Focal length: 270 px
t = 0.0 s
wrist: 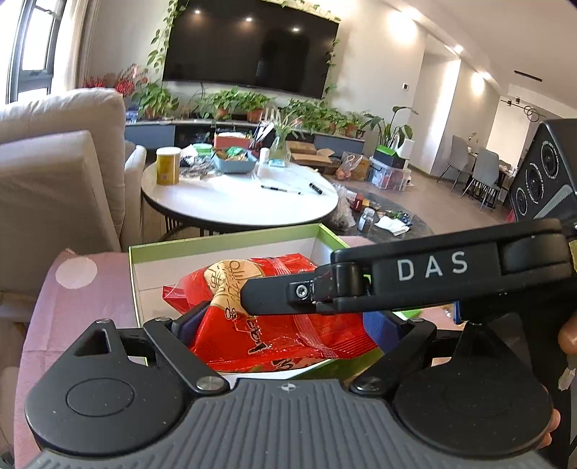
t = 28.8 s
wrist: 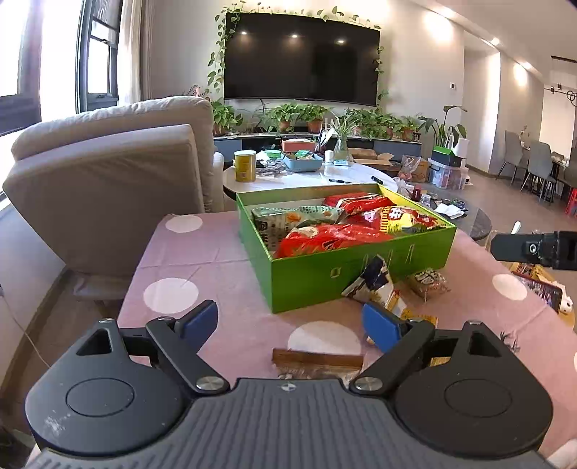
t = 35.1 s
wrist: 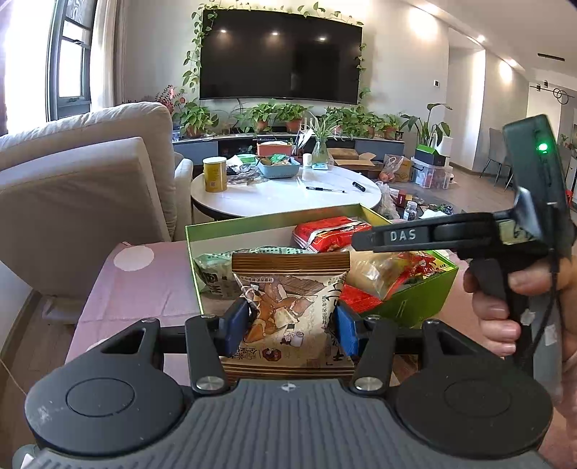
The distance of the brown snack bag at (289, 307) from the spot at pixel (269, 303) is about 1 cm.
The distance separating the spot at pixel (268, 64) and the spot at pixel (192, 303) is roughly 241 cm.
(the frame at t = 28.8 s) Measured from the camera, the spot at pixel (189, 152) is 49 cm away.
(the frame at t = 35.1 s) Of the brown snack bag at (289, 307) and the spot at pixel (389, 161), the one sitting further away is the spot at pixel (389, 161).
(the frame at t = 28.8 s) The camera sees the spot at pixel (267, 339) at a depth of 25 cm.
